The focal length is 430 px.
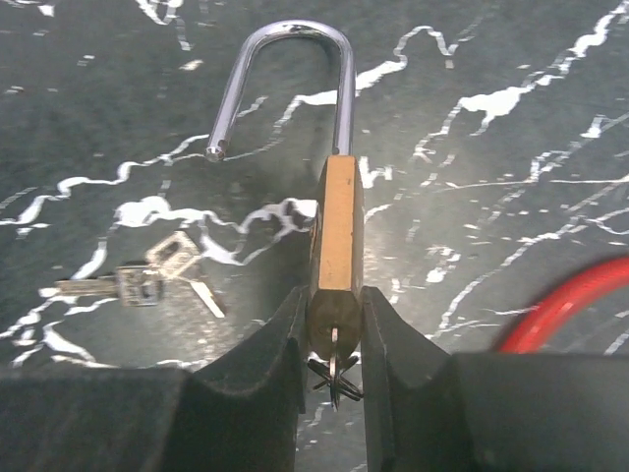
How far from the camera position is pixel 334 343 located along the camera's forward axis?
0.407 feet

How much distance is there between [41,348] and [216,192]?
0.10 metres

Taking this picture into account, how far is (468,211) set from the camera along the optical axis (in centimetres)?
19.4

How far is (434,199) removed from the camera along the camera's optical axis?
19.3cm

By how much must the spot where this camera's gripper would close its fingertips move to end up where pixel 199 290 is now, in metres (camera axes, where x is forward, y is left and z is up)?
(0.037, 0.051, -0.004)

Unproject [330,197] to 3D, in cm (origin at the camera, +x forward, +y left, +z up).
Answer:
(12.3, -0.5, 1.1)

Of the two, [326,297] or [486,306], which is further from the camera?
[486,306]

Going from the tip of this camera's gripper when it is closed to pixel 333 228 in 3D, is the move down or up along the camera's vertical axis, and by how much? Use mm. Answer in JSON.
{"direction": "up", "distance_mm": 21}

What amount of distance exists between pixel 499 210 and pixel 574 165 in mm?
44

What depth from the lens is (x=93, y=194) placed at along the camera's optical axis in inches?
7.08

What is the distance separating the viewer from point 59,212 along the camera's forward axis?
179 millimetres

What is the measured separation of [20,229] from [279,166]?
4.22 inches

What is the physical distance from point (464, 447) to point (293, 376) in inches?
2.43

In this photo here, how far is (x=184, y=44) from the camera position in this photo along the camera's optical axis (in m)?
0.18

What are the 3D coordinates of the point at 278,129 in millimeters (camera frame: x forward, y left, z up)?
(184, 15, 46)

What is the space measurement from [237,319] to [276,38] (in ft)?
0.40

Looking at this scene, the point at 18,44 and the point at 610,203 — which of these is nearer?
the point at 18,44

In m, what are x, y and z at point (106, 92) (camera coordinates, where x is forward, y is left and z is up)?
(0.177, 0.083, 0.058)

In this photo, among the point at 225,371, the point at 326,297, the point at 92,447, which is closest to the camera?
the point at 92,447

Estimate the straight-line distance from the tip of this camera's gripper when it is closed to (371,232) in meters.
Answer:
0.05

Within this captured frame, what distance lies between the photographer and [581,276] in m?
0.20

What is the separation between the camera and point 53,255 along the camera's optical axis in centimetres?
18.0

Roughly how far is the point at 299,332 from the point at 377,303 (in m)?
0.03

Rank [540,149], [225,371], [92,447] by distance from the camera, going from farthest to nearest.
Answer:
[540,149] > [225,371] > [92,447]

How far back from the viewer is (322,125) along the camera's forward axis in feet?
0.61

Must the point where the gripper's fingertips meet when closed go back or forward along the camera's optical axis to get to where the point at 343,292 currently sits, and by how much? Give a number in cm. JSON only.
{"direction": "back", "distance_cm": 3.8}

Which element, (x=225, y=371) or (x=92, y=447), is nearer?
(x=92, y=447)
